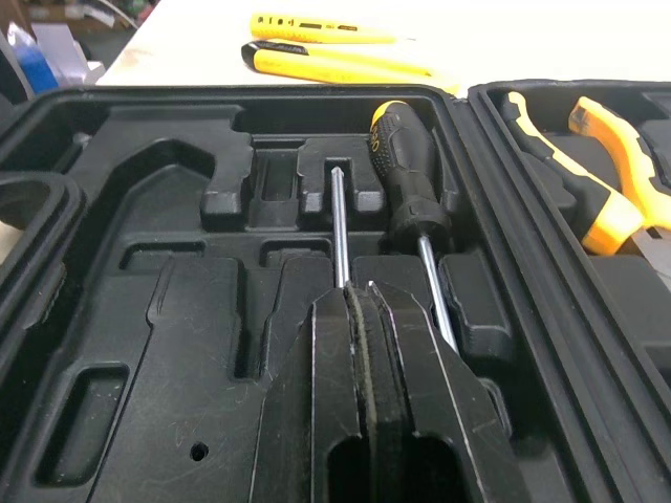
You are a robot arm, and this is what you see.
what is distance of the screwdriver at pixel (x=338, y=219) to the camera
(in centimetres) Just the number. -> 14.0
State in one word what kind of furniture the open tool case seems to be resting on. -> Table
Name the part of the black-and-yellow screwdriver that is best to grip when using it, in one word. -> Handle
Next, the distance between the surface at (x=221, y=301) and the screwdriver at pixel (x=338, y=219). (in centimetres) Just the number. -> 4.8
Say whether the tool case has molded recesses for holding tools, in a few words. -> Yes, it does.
